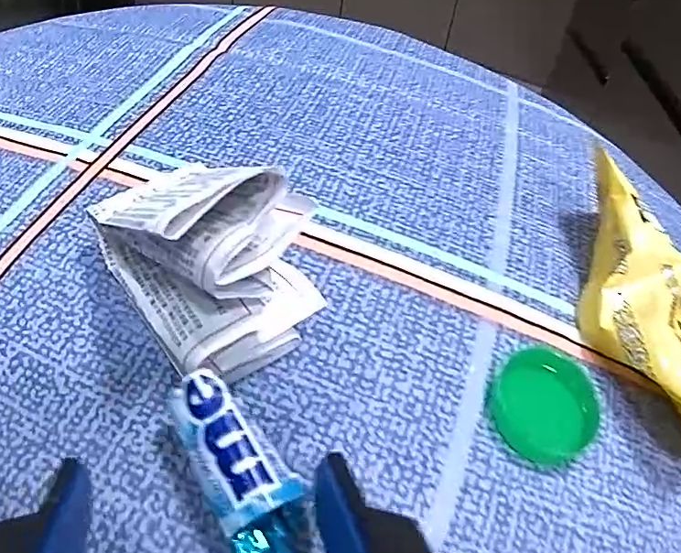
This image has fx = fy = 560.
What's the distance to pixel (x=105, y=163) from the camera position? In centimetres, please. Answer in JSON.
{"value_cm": 20.6}
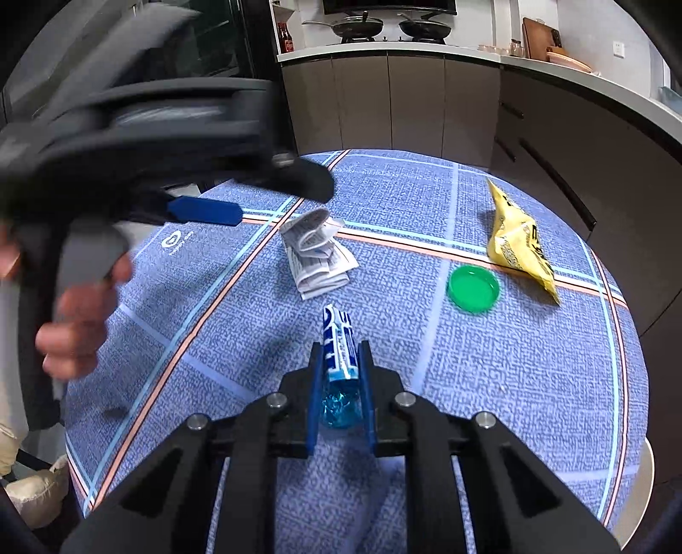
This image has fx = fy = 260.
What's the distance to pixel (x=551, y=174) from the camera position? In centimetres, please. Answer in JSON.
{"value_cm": 66.5}
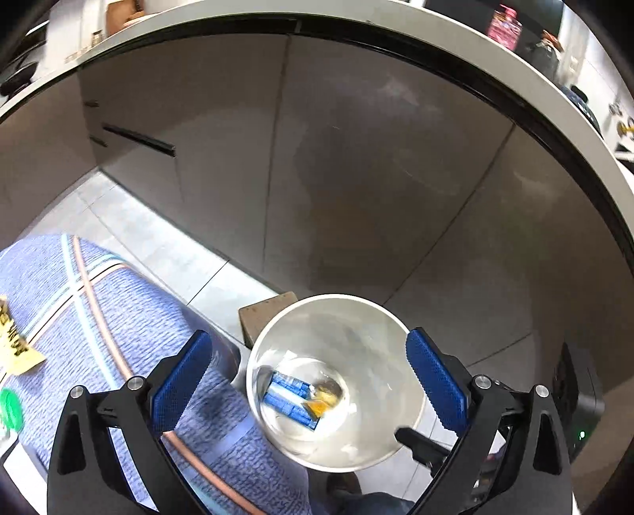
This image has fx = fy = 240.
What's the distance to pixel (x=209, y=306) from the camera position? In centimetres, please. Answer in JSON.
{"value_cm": 73.8}
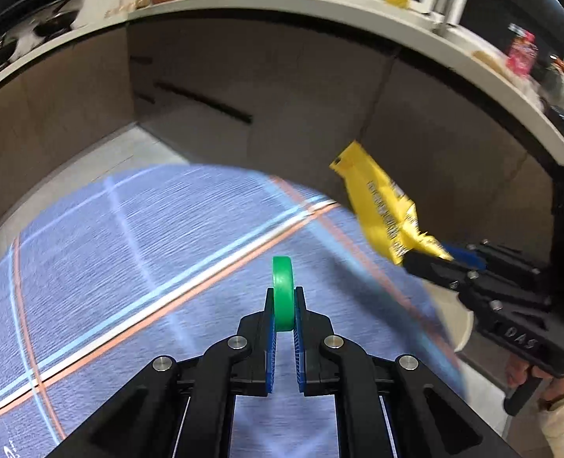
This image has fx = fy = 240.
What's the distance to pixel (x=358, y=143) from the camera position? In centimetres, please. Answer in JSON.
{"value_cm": 51.9}
